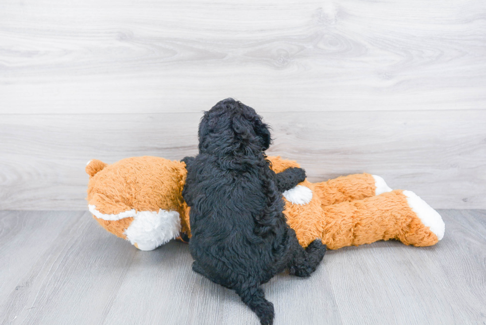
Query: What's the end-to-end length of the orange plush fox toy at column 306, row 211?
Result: roughly 600 mm
